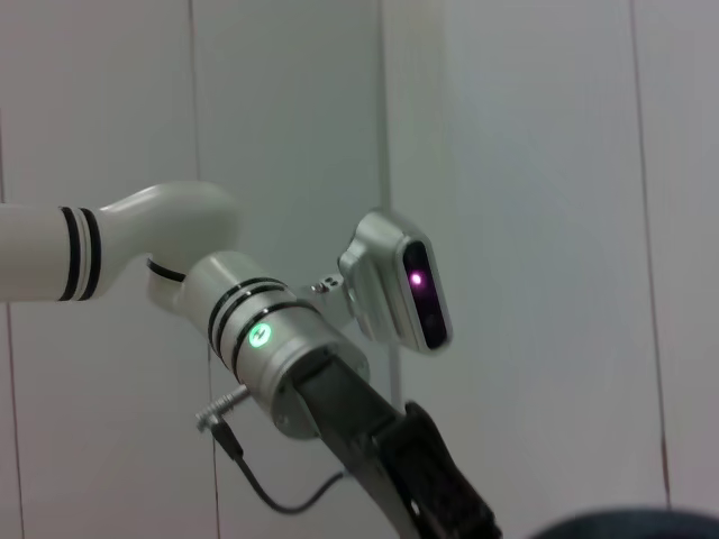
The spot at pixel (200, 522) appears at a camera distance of one hundred twenty-two centimetres.
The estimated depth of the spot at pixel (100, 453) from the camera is one hundred nineteen centimetres.
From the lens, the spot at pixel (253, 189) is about one hundred twenty-nine centimetres away.
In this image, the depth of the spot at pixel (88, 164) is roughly one hundred twenty-one centimetres.
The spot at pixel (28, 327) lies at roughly one hundred sixteen centimetres from the camera.
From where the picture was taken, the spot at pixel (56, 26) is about one hundred nineteen centimetres away.
